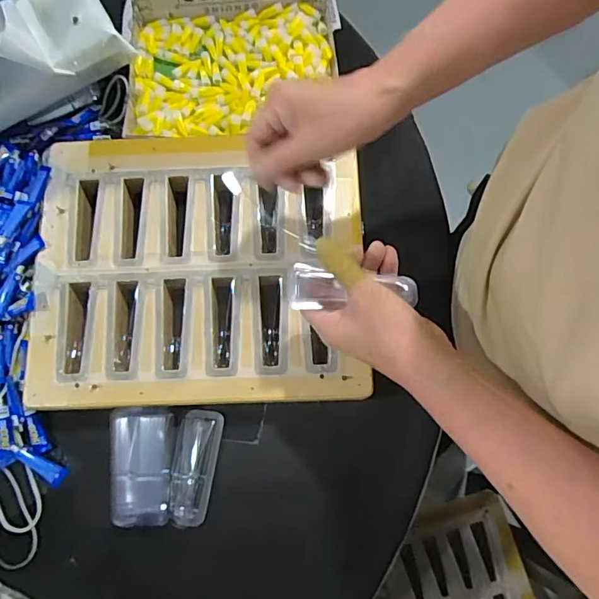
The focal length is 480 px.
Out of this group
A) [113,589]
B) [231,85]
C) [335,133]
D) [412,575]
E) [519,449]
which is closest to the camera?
[519,449]

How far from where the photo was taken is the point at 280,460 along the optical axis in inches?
19.32

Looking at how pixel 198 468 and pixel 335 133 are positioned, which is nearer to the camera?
pixel 335 133

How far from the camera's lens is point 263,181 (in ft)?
1.321

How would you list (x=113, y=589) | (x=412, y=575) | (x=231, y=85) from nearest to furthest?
1. (x=113, y=589)
2. (x=231, y=85)
3. (x=412, y=575)

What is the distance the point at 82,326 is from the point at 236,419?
182mm

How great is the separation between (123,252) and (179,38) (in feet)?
0.970

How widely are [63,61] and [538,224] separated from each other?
1.614ft

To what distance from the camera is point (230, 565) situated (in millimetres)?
465

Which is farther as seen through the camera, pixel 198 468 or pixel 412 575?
pixel 412 575

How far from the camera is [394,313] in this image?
35.1 centimetres

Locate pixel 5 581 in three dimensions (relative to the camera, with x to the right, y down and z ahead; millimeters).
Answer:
(-271, 260, 445)

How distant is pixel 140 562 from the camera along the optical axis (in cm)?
46.4

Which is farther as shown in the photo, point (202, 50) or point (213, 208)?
point (202, 50)

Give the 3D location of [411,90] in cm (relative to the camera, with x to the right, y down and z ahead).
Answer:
(8.3, -15.5, 35.9)

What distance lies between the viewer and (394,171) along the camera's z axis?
0.608 metres

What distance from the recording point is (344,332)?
1.225ft

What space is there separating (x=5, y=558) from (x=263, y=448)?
0.257 metres

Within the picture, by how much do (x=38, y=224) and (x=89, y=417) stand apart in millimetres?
212

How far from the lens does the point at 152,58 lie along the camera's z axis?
1.959 ft

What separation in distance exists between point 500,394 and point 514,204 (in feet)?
0.447

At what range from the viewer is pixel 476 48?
0.350 meters

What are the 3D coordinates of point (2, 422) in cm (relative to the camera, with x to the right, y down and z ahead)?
(-29.5, 12.2, 48.0)
